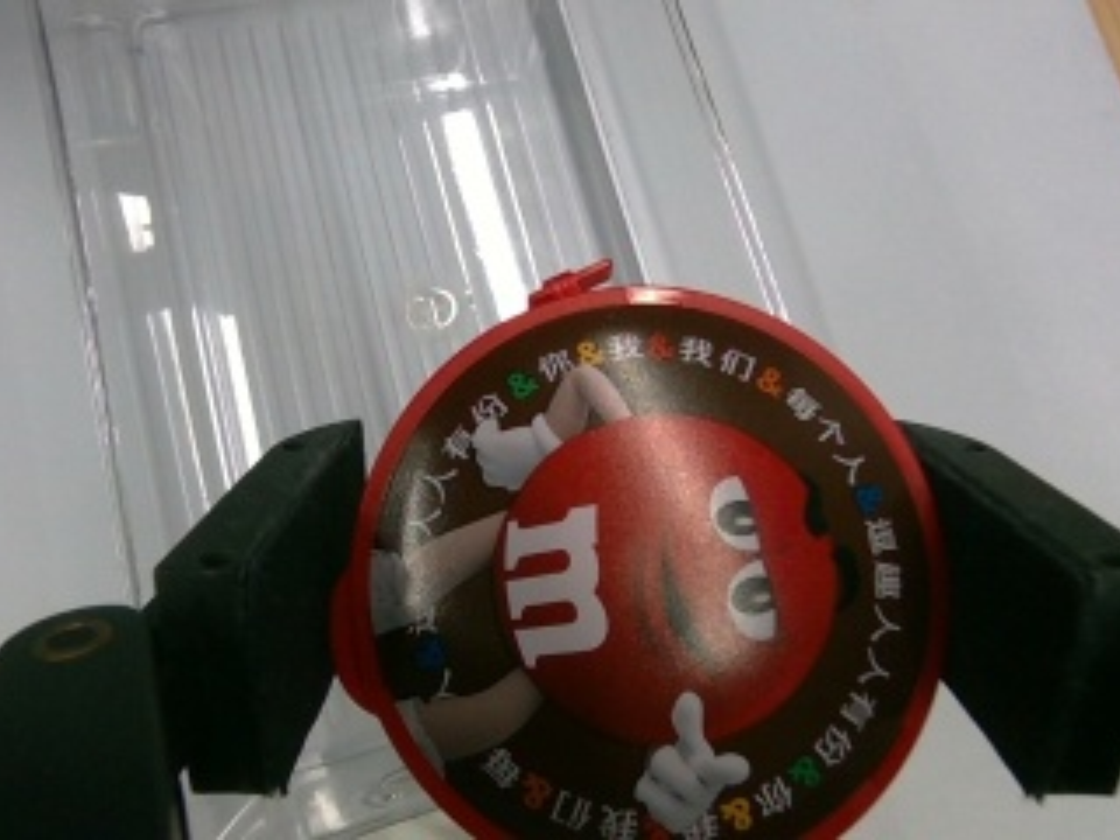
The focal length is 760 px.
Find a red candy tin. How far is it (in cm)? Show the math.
Pixel: (642, 568)
Edges: (356, 551), (940, 568)
Size in pixels = √((940 - 356)² + (568 - 551)²) = 584 px
Real size ≈ 6.2 cm
Depth = focal length · real size / size in pixels = 760 · 6.2 / 584 = 8.1 cm
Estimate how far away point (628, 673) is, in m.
0.079
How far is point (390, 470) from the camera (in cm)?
8.1
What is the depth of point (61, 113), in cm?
24.8
